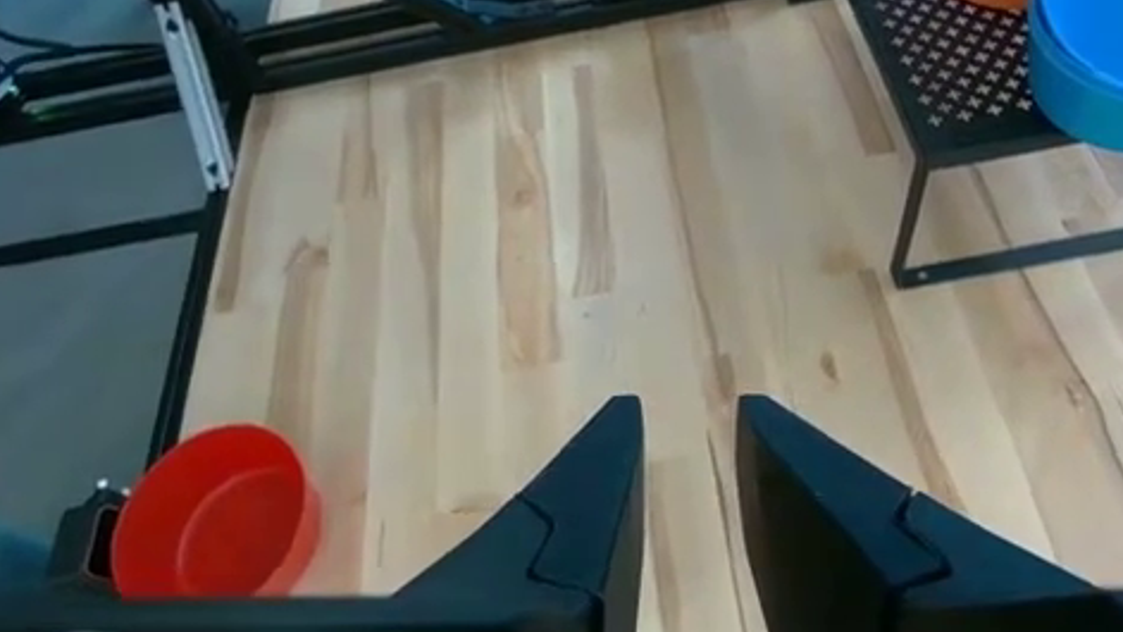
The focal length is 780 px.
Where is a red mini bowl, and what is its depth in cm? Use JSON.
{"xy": [215, 537], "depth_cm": 48.9}
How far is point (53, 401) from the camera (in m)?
1.595
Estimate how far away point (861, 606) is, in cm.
6.7
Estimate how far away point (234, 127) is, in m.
0.691
